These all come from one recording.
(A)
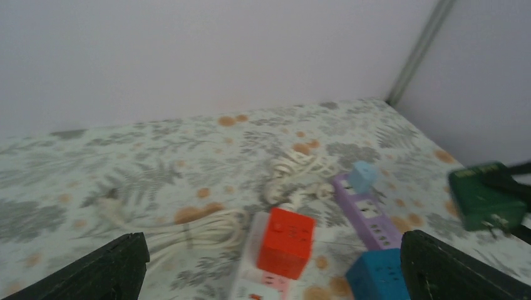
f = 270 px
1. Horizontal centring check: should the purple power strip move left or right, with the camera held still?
left
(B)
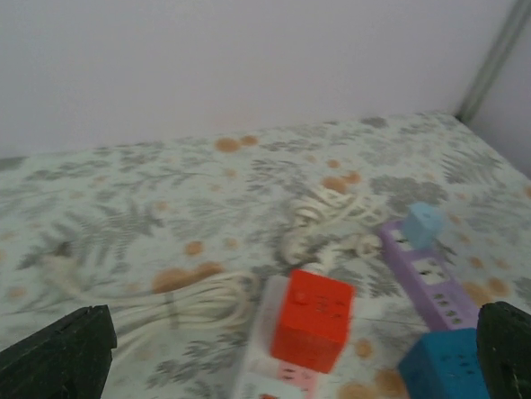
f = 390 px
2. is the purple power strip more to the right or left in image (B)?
right
